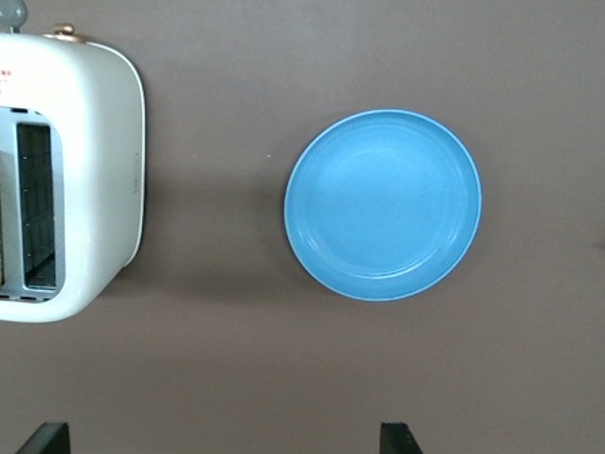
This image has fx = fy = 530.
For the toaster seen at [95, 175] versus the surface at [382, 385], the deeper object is the surface at [382, 385].
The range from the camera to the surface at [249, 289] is 57.8 cm.
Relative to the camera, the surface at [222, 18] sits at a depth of 50.5 cm.
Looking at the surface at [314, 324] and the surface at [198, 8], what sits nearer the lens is the surface at [198, 8].
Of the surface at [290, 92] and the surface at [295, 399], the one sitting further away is the surface at [295, 399].
